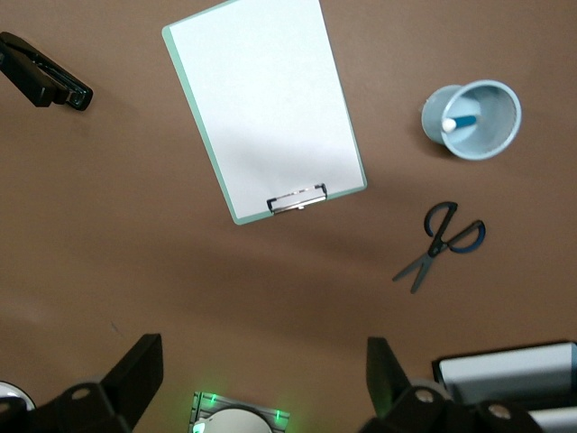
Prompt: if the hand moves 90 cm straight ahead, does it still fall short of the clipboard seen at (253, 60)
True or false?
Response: False.

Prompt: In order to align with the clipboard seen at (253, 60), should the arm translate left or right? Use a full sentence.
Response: The lateral correction needed for the clipboard seen at (253, 60) is to the left.

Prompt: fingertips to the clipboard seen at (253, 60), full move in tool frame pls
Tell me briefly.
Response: Move 3.8 cm left, 24.4 cm up and 36.3 cm forward.

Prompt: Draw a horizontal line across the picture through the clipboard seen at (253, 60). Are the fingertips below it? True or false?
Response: True.

